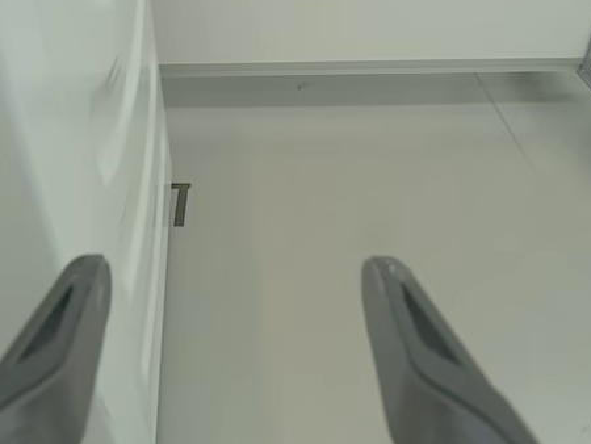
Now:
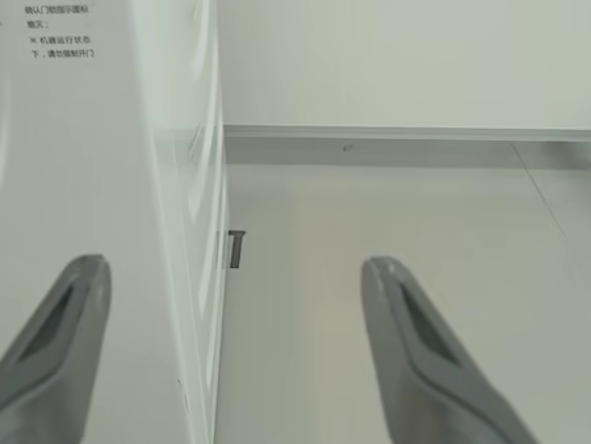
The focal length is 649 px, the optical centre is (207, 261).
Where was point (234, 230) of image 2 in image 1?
[177, 183]
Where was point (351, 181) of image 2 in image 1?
[304, 124]
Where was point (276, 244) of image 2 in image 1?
[224, 199]
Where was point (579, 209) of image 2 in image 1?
[550, 146]
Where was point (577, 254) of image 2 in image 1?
[549, 195]
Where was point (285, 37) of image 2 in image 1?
out of view
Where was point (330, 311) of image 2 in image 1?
[284, 272]
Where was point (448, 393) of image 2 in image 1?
on the gripper
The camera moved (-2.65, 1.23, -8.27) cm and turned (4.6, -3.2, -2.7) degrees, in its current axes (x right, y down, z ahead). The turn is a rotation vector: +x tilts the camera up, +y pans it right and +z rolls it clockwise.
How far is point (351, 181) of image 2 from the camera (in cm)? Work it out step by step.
In image 1: (304, 124)
Lens distortion: small
Corrected for the turn = (304, 124) rotated by (-4.6, 3.2, 2.7) degrees = (345, 182)
Shift in x = 345 - 351 = -6 px, too small to triangulate
Depth by eye ≈ 97.6 cm
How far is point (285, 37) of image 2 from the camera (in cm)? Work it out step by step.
In image 1: out of view, so can't triangulate
Depth by eye ≈ 85.0 cm
